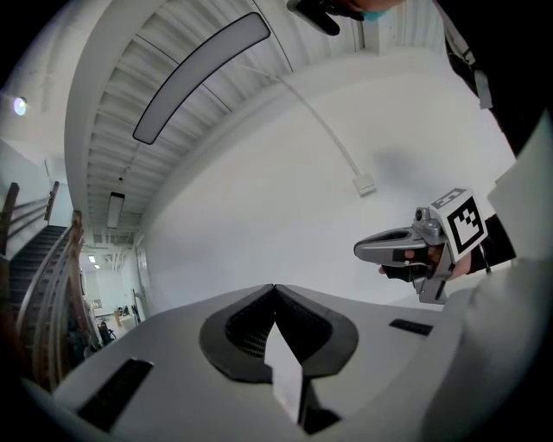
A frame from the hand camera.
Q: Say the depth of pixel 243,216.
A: 33.1 inches
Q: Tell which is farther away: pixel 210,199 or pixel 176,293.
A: pixel 176,293
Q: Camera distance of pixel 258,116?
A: 34.7 inches
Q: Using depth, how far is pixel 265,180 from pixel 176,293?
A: 63.6 inches
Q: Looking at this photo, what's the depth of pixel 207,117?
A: 41.1 inches
